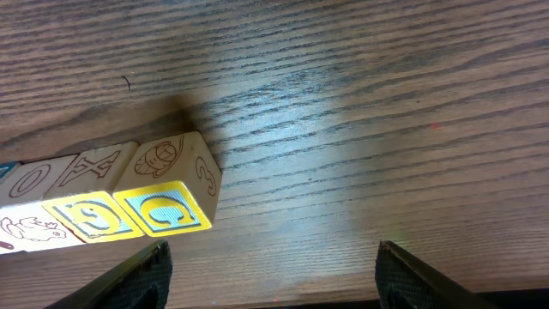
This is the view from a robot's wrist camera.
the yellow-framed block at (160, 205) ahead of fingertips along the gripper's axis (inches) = 0.6
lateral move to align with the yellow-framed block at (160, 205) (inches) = 1.7 left
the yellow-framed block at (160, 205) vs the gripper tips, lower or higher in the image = higher
